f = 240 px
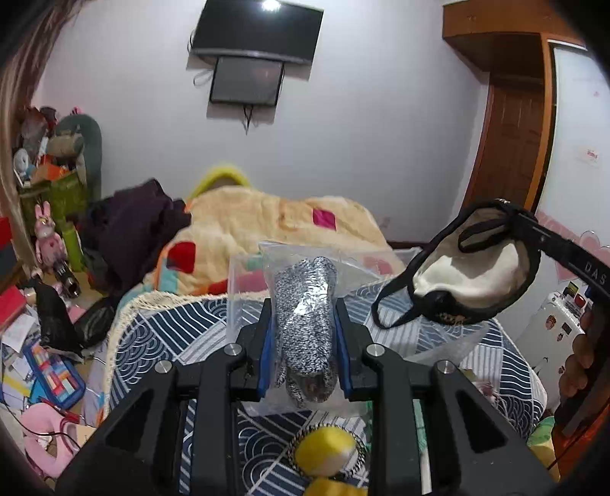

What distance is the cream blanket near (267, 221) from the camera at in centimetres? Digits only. 69.5
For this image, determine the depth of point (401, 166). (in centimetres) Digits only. 167.9
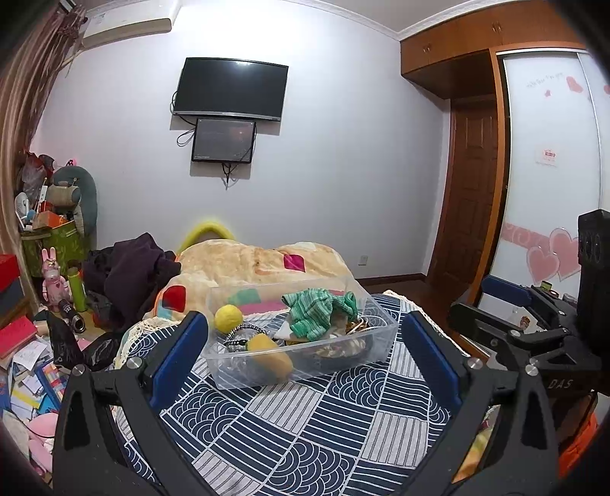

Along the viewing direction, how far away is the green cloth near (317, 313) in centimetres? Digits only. 29.8
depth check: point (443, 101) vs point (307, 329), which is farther point (443, 101)
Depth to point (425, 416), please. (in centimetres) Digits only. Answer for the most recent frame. 21.2
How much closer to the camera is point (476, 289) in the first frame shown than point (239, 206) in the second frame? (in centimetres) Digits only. 142.5
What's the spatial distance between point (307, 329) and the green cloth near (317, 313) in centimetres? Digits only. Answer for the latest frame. 2.6
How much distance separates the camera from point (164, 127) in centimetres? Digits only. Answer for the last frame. 120.8
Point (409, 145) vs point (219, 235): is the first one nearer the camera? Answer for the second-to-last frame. Nope
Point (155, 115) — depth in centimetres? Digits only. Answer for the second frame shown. 115.2
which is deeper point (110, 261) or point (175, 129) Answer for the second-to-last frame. point (175, 129)
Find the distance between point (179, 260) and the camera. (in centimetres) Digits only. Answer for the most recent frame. 79.9
